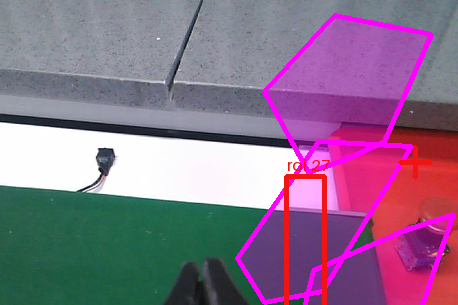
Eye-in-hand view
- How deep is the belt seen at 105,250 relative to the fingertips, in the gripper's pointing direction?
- about 8.1 inches
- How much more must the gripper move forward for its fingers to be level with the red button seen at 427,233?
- about 9.5 inches
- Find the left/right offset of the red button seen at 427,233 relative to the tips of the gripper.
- 8.4 inches to the right
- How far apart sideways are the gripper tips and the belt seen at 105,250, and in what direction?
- 3.4 inches to the left
